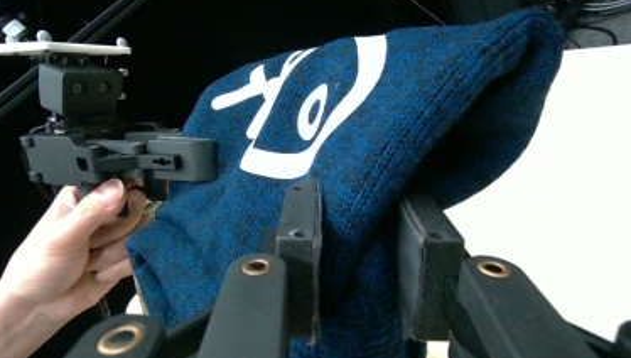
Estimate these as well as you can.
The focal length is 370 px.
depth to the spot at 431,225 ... 0.07 m.
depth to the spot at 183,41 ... 1.04 m.
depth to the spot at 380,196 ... 0.08 m.
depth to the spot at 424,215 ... 0.08 m.
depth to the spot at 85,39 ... 0.90 m.
